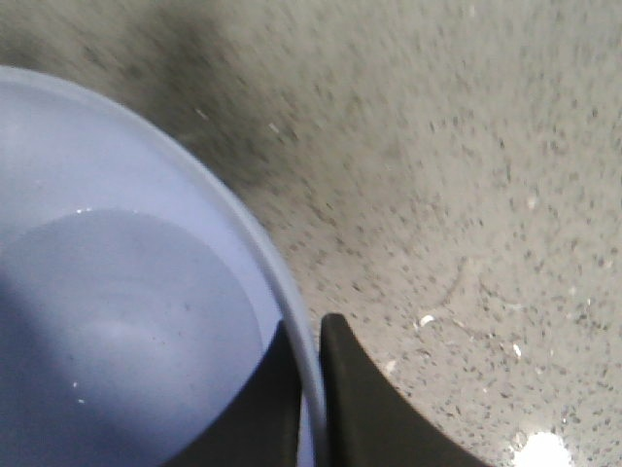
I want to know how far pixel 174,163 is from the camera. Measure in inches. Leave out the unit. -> 5.2
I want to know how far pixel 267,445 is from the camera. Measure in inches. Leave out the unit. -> 2.6
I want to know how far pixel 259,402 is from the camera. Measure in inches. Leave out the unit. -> 3.1
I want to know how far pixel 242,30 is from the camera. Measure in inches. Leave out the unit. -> 8.5
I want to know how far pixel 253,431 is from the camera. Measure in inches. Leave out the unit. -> 2.7
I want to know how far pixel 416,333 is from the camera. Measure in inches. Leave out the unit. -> 8.0
